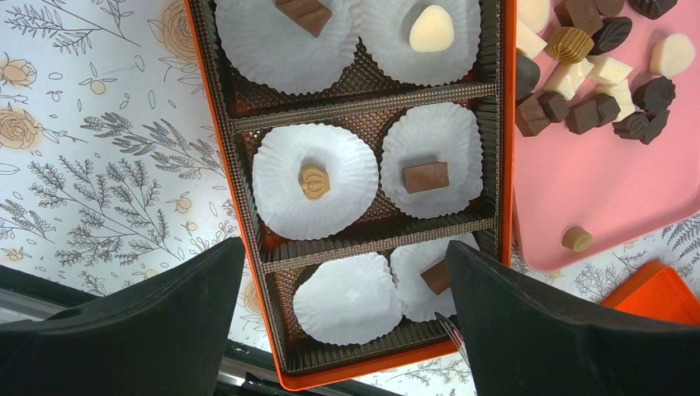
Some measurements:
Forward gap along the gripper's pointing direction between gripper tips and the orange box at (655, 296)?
about 97 mm

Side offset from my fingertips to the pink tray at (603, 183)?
right by 250 mm

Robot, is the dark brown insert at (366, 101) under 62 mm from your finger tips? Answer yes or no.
no

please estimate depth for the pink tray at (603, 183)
about 346 mm

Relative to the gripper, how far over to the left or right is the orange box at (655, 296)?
right by 355 mm

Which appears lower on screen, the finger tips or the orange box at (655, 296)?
the orange box at (655, 296)

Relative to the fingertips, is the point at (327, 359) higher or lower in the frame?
lower

